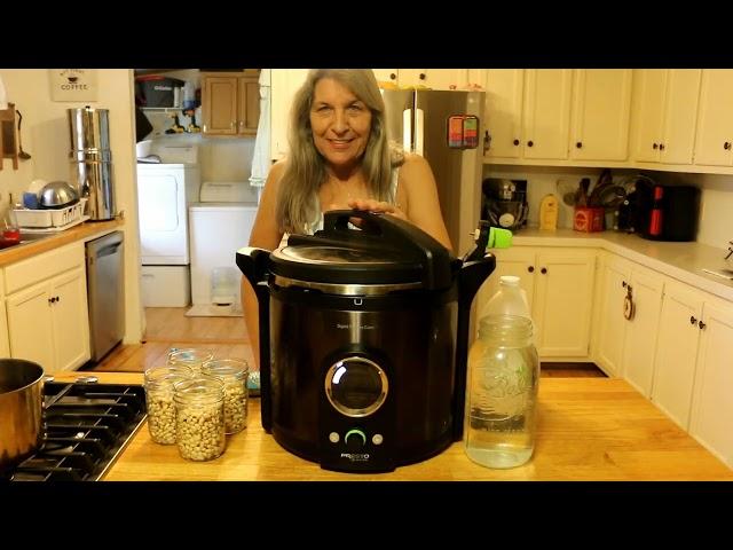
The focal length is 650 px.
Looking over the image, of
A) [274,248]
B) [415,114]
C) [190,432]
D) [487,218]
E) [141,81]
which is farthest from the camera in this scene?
[141,81]

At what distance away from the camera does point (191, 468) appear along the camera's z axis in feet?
2.93

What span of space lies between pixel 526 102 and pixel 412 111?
2.85 feet

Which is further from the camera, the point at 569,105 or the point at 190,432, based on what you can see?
the point at 569,105

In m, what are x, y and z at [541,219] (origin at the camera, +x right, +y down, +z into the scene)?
(1.19, -0.38, 4.46)

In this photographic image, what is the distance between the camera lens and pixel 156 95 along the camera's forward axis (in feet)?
20.0

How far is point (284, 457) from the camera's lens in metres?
0.91

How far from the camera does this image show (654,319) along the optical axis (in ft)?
10.9

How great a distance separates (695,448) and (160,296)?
5306mm

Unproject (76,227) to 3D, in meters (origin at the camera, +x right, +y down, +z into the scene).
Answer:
(-1.74, -0.29, 3.93)

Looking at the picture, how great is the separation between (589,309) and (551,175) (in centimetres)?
105

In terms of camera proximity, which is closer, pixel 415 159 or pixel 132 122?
pixel 415 159

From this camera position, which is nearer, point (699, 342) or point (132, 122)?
point (699, 342)

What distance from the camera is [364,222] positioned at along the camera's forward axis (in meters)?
0.98

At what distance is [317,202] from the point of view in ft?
4.83

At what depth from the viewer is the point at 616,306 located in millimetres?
3803

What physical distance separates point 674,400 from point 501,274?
4.31 feet

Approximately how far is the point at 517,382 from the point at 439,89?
314 centimetres

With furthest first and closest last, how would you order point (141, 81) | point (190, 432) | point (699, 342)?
point (141, 81) > point (699, 342) > point (190, 432)

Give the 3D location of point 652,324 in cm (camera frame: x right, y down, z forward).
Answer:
(147, 26, 336)

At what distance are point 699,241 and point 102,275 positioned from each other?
11.9 ft

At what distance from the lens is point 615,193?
4.43 metres

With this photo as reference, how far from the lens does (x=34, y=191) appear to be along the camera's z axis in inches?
148
